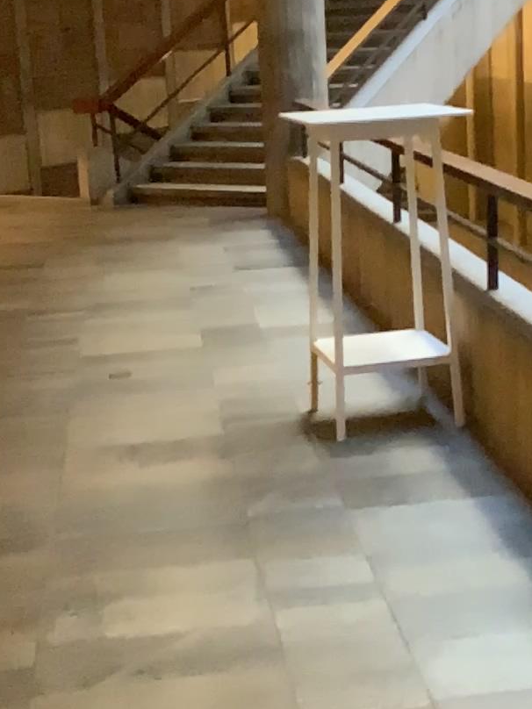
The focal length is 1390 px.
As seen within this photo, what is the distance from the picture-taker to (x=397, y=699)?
3.17m

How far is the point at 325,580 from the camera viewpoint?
385 cm

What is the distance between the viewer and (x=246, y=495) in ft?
14.9

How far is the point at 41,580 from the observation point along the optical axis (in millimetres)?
3956

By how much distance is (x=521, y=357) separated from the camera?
4391 millimetres

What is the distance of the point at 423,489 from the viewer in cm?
455

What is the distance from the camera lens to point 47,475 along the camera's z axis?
4.83 meters
